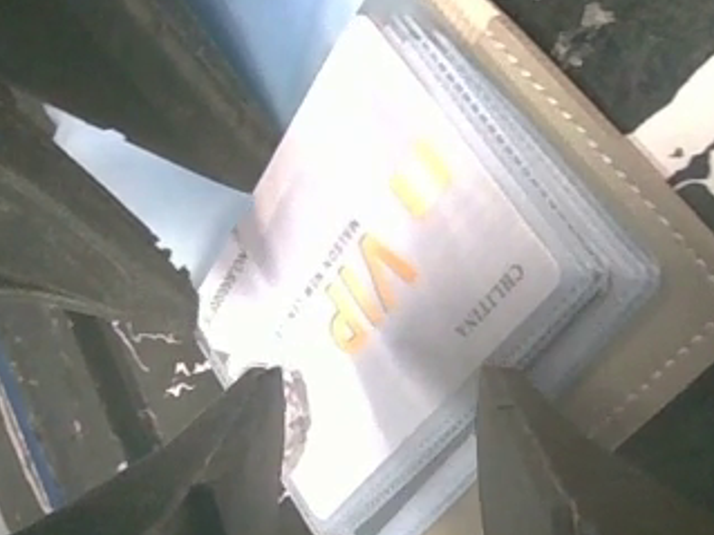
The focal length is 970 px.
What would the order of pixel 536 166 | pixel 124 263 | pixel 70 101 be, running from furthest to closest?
pixel 70 101 > pixel 124 263 > pixel 536 166

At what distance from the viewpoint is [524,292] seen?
0.460 feet

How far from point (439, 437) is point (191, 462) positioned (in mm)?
68

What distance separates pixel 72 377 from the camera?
316 mm

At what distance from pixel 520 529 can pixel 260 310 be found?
0.324 feet

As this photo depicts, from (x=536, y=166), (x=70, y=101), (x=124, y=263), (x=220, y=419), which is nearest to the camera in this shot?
(x=220, y=419)

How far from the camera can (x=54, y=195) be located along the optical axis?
0.154 m

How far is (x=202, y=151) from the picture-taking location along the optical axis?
18.6 centimetres

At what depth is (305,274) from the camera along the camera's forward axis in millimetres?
177

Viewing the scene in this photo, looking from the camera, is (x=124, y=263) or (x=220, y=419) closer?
(x=220, y=419)

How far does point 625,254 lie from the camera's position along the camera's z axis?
0.132 m

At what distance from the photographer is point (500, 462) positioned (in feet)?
0.386

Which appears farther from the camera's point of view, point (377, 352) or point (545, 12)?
point (377, 352)

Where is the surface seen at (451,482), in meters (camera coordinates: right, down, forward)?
(0.017, 0.038, 0.170)

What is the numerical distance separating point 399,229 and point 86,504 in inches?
3.02

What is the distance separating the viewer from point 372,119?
6.09 inches

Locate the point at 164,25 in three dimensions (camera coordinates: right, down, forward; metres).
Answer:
(-0.033, -0.042, 0.170)

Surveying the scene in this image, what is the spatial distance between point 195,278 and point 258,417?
9.1 cm

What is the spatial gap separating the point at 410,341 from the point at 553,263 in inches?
1.34

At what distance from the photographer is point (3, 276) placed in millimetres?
174

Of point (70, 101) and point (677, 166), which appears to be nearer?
point (677, 166)

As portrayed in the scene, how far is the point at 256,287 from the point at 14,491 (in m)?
0.225

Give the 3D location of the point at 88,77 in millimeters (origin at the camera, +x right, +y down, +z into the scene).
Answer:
(-50, -35, 181)
